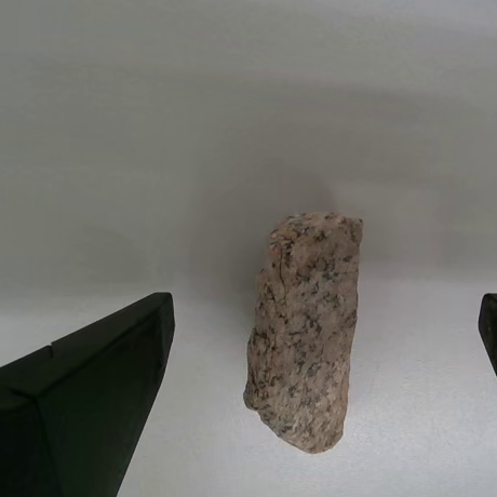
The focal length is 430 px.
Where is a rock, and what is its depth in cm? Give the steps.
Position in the image: (300, 343)
Edge pixels: (290, 443), (314, 213)
Size in pixels = √((314 − 290)² + (443 − 213)²) = 231 px
True size ≈ 5.6 cm
Distance = focal length × true size / size in pixels = 430 × 5.6 / 231 = 10.4 cm
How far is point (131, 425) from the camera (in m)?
0.09
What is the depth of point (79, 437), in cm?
6.7
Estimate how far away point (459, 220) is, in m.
0.14
